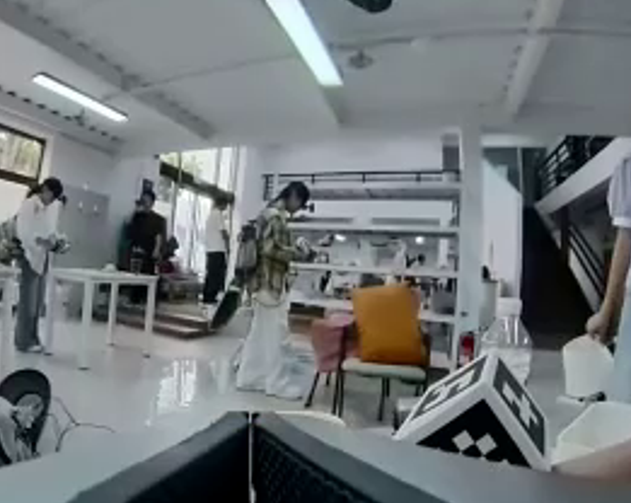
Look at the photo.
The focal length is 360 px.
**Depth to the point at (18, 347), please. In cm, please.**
252.9 centimeters

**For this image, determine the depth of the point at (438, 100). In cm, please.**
395.3 centimeters

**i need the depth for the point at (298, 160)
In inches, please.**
189.9 inches

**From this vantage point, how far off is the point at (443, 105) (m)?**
4.034 meters

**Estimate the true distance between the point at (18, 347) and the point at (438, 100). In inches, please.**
195.7 inches

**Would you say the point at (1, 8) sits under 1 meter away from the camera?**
no

